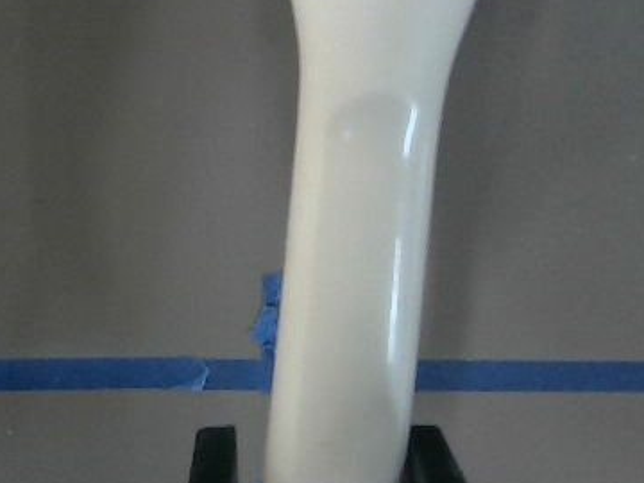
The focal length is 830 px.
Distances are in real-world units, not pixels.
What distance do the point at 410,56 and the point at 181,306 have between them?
107 mm

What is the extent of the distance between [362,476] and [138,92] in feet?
0.33

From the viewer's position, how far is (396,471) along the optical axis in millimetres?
140

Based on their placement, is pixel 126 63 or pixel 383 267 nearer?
pixel 383 267

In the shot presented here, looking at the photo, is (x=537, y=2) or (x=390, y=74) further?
(x=537, y=2)

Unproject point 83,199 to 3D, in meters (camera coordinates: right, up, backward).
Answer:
(-0.057, 0.010, -0.195)

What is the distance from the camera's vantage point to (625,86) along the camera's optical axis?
19.6 cm

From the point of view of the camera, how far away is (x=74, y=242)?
0.655ft

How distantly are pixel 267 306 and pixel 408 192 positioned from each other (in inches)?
3.53

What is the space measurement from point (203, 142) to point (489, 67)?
6.8 centimetres

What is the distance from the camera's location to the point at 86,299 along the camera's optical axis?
207 mm

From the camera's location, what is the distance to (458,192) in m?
0.20

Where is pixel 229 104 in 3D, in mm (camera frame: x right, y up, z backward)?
(-21, 32, -189)

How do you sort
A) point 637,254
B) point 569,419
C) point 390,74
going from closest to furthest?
point 390,74 → point 637,254 → point 569,419

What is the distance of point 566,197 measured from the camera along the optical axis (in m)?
0.21

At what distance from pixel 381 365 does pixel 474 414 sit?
0.11 metres

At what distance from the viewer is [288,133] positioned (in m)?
0.19

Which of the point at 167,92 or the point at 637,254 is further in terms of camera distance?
the point at 637,254

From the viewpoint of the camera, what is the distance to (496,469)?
242 millimetres

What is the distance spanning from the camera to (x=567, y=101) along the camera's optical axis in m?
0.20

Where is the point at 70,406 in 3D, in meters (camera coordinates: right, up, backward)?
(-0.067, -0.044, -0.220)

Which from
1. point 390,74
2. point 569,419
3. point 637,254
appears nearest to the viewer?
point 390,74

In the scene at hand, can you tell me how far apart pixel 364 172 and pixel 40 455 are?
0.477 ft
